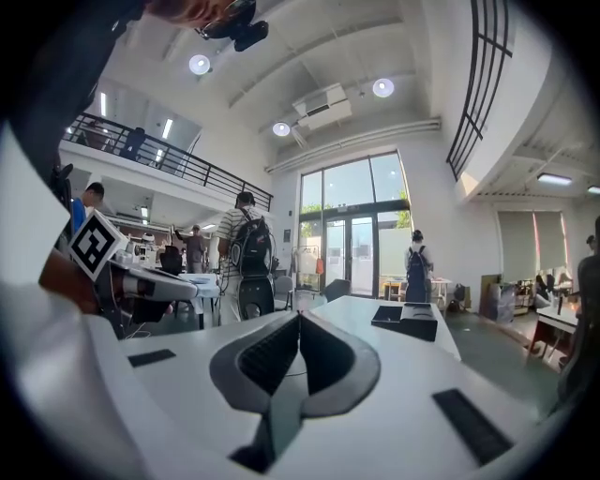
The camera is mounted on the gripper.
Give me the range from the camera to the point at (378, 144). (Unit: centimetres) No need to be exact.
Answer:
362 cm
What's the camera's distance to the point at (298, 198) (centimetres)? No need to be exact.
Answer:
507 cm
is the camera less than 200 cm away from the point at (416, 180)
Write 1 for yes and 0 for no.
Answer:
0
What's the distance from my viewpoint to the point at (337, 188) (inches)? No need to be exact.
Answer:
178 in
